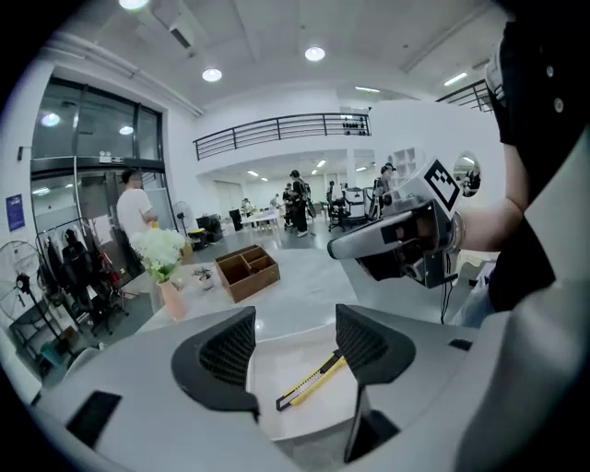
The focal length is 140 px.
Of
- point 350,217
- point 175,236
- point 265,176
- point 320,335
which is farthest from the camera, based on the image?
point 265,176

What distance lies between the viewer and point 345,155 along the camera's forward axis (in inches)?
176.20

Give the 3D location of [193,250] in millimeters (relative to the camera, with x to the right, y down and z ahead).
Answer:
(-2796, 331, 3370)

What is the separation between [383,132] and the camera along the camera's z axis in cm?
306.2

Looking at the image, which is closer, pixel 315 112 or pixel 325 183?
pixel 315 112

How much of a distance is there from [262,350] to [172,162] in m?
5.189

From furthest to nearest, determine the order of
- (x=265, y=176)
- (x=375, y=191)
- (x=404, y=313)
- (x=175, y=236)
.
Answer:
1. (x=265, y=176)
2. (x=375, y=191)
3. (x=404, y=313)
4. (x=175, y=236)

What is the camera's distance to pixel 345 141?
3835 millimetres

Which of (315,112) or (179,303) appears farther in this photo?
(315,112)

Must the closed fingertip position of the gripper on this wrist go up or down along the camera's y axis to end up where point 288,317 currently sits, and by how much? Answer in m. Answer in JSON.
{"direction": "down", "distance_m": 0.167}

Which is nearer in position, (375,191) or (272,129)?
(375,191)

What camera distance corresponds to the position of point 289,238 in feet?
12.809

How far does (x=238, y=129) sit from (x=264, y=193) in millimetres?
3097

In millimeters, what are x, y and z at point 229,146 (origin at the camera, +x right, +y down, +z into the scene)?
(-2213, -3162, 3996)

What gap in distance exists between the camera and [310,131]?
3.843m

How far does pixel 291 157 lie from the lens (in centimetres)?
440.1

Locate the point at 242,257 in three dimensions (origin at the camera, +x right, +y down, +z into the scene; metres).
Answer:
(-0.193, 0.073, 0.508)

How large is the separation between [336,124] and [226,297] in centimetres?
546.7

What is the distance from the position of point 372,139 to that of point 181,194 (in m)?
6.398

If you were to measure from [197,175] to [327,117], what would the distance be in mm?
4957

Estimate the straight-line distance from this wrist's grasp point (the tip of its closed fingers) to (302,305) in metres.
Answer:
0.323

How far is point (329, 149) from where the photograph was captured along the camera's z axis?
3959 millimetres

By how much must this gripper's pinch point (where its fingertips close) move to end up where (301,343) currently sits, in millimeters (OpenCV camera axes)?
(8, 158, 131)

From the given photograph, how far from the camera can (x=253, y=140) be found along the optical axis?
395.2 cm

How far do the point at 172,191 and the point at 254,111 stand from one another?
369.2cm

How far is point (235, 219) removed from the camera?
597.3cm

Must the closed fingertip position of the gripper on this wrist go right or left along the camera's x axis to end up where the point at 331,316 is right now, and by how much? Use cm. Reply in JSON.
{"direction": "right", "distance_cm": 9.3}
